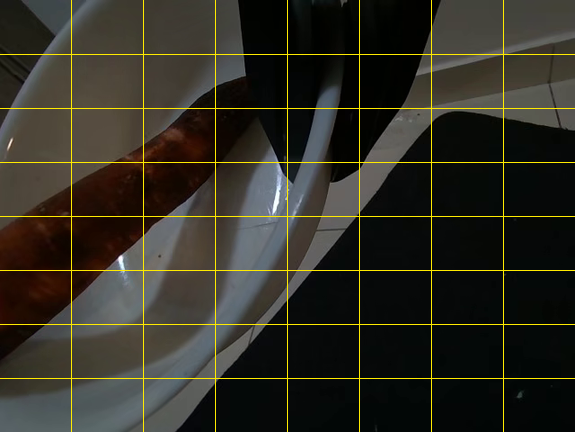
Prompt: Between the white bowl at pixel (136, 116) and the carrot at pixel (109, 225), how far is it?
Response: approx. 7.6 cm

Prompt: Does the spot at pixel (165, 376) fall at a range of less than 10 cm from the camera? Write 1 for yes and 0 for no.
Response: 1

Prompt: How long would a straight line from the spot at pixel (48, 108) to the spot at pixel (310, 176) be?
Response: approx. 14.1 cm

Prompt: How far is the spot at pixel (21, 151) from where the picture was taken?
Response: approx. 15.2 cm

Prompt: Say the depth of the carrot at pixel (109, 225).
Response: approx. 10.5 cm

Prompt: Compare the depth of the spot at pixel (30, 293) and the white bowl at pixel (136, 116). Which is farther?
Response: the white bowl at pixel (136, 116)

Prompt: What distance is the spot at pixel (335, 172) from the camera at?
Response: approx. 8.6 cm

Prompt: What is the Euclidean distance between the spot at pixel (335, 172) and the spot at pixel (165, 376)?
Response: approx. 5.7 cm

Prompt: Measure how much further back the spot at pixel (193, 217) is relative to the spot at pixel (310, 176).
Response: approx. 7.0 cm

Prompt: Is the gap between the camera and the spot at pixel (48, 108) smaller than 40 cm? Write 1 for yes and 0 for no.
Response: 1

